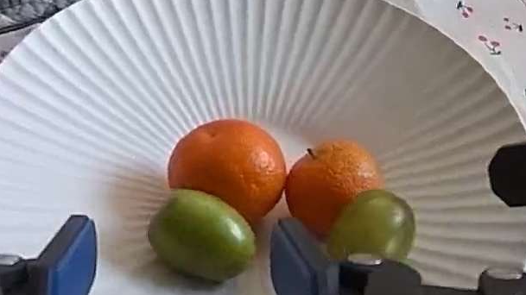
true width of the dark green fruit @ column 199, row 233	1.3in
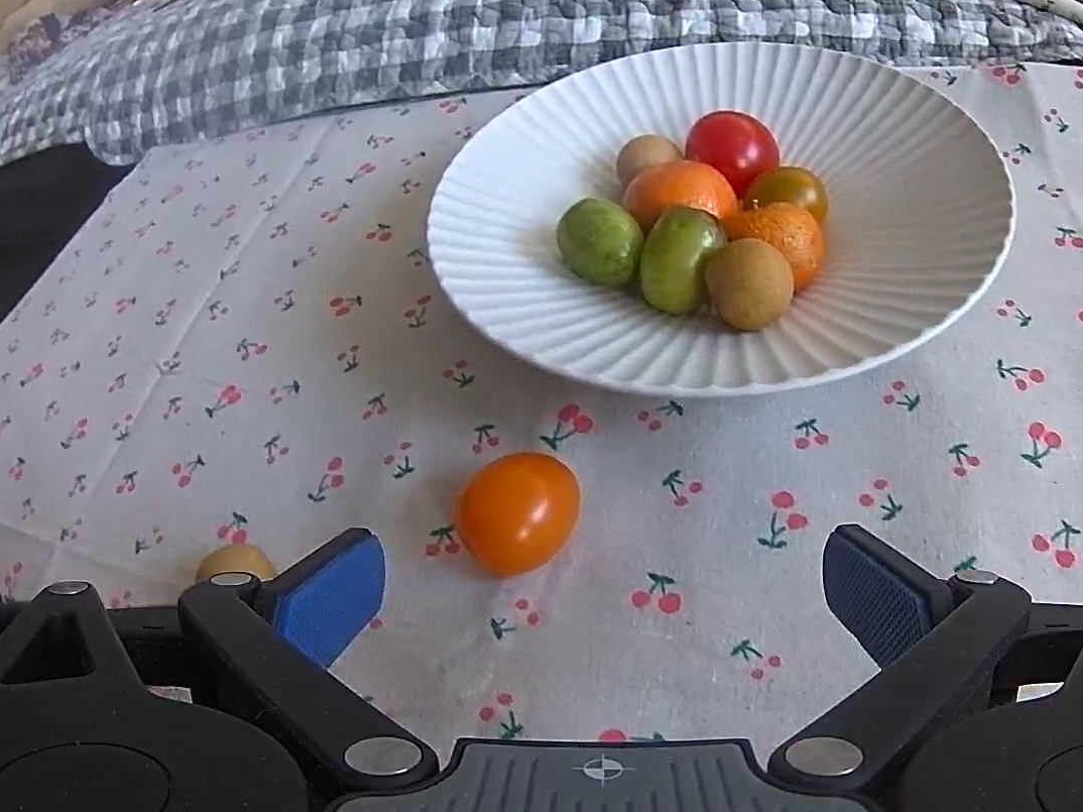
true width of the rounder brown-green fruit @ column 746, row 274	1.1in
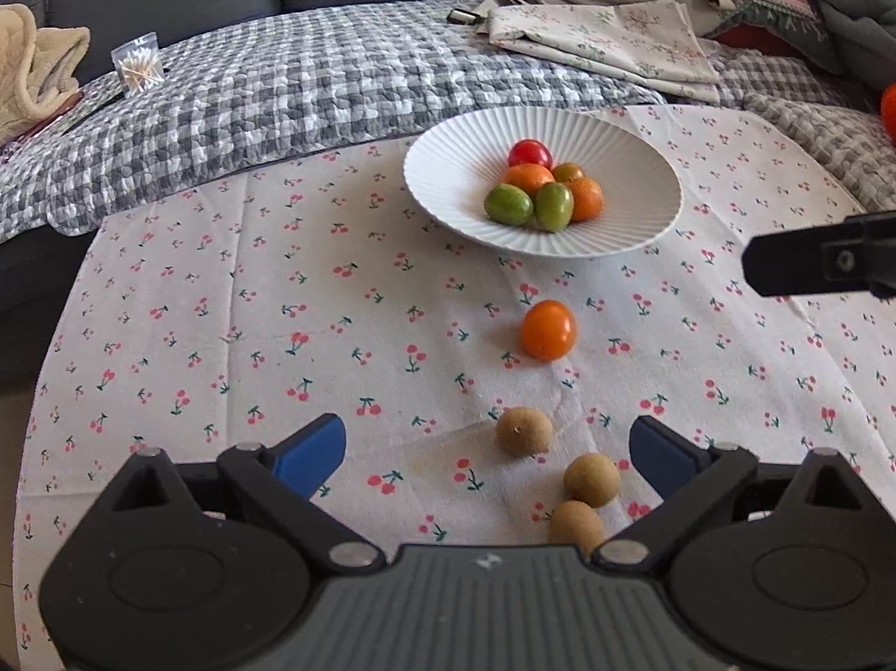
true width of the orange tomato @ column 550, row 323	1.3in
